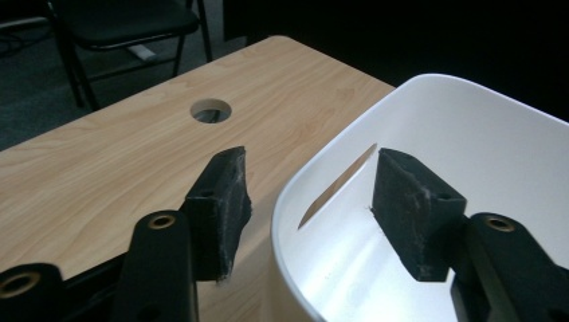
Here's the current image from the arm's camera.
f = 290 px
Between the point at 161,85 and the point at 150,158, how far is it (cm)?

13.5

Tell me: the point at 277,120 or the point at 191,164, which is nearer the camera?

point at 191,164

What distance separates the point at 275,93 from the camera (cm)?

40.4

